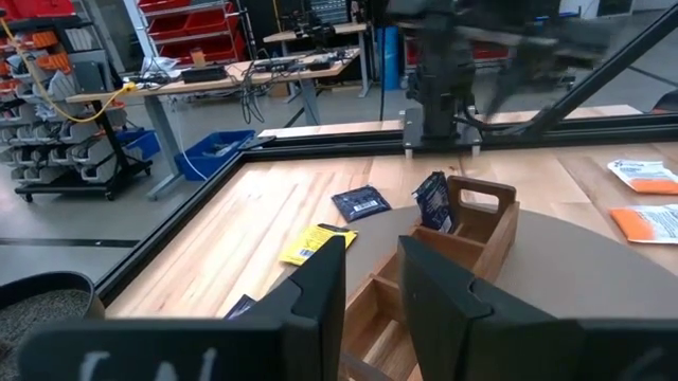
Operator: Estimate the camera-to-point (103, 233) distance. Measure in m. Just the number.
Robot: 2.20
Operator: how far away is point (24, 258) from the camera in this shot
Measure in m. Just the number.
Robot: 2.06
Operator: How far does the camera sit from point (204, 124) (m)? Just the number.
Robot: 3.57
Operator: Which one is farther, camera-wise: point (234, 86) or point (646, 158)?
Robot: point (234, 86)
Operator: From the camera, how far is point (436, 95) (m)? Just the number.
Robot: 0.53
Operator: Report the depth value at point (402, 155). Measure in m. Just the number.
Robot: 0.59
